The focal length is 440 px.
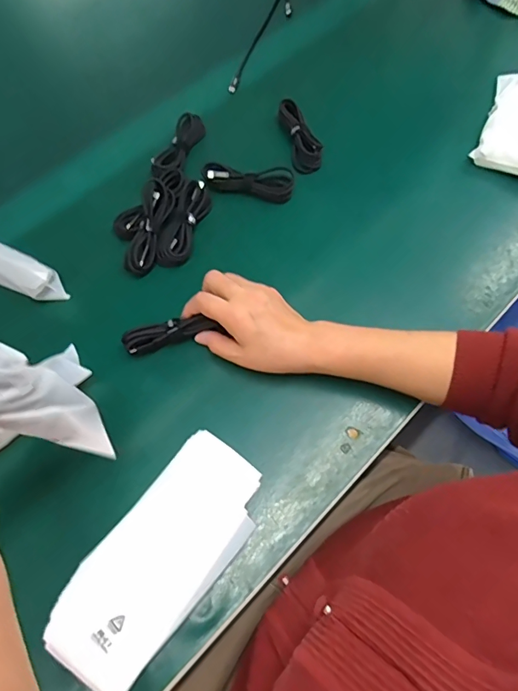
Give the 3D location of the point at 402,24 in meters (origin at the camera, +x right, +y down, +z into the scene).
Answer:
(0.233, -0.523, 0.712)

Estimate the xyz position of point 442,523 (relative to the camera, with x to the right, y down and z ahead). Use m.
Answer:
(0.104, 0.101, 0.248)

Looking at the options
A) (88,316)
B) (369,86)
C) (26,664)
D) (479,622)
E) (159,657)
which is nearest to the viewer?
(479,622)

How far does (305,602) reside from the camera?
1.170 feet

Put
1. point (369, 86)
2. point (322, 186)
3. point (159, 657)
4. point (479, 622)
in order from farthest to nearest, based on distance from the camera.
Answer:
point (369, 86)
point (322, 186)
point (159, 657)
point (479, 622)

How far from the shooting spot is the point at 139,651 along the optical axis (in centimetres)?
33.6

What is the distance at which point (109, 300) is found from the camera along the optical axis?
500 mm

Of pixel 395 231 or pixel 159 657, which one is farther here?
pixel 395 231

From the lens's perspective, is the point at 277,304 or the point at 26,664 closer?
the point at 26,664

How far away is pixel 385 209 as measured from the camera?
54.4cm

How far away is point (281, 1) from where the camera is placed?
72.0 cm

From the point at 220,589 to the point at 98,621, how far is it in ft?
0.318

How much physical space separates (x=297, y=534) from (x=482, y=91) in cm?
65.0

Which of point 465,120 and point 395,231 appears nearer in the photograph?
point 395,231

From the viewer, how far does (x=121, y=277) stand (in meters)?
0.518

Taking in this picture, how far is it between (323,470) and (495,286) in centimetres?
28.5

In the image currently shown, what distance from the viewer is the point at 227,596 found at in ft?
1.182

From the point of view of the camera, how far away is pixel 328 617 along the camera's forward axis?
243 mm

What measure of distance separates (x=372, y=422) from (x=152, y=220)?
32.3cm

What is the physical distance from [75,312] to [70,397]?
0.207 metres

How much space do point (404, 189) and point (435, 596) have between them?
0.474 metres

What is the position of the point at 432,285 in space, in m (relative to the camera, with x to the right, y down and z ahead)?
(0.209, -0.072, 0.527)

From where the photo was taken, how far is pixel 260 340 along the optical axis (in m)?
0.409
